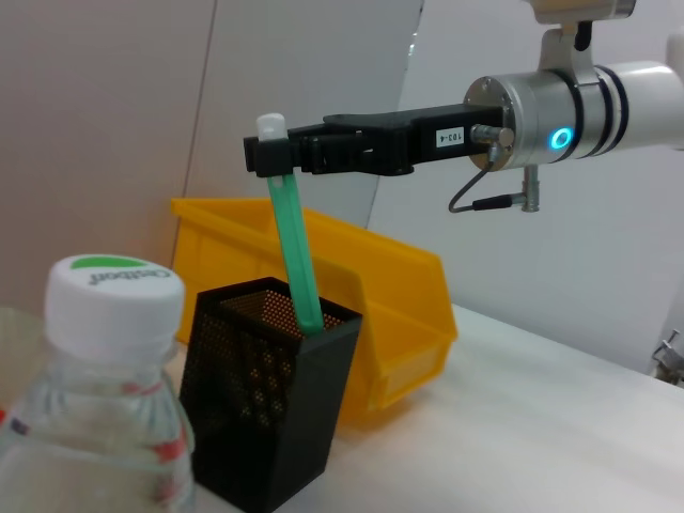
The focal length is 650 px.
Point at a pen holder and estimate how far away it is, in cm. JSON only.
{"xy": [262, 390], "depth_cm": 34.8}
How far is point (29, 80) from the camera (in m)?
0.409
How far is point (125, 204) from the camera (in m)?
0.511
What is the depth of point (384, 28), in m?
0.789
